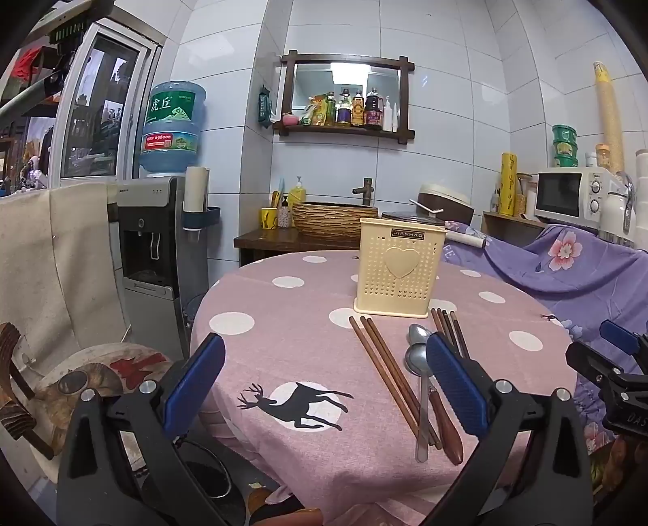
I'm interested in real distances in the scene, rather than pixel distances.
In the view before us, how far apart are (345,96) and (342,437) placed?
1426mm

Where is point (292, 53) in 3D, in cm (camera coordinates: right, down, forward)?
(-19.1, -125.0, 109.9)

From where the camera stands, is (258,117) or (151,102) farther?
(258,117)

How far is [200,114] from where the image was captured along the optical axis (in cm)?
82.5

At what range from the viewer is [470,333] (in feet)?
1.151

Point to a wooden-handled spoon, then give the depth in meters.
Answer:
[445, 425], 0.180 meters

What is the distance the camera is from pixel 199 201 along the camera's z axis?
80.1 centimetres

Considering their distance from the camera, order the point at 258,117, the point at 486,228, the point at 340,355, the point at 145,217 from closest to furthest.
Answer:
the point at 340,355 → the point at 145,217 → the point at 258,117 → the point at 486,228

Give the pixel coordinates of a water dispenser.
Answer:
(158, 251)

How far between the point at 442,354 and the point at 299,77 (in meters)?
1.600

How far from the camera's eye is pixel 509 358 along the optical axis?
271 millimetres

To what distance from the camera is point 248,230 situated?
112.4cm

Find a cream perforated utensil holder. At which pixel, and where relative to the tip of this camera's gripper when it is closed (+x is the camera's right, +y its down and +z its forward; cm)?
(398, 271), offset (12.0, -1.8, 25.8)

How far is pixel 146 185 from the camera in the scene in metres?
0.709

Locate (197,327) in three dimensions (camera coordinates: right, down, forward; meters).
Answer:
(-0.191, 0.099, 0.332)

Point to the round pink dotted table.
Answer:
(283, 344)

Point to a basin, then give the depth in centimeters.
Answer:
(332, 218), 95.3 centimeters

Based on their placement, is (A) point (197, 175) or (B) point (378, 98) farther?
(B) point (378, 98)

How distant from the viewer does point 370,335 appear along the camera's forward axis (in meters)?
0.347

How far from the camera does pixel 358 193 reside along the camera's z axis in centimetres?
120.2

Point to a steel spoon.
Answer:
[419, 333]

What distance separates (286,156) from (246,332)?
3.949ft

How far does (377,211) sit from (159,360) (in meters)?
0.956
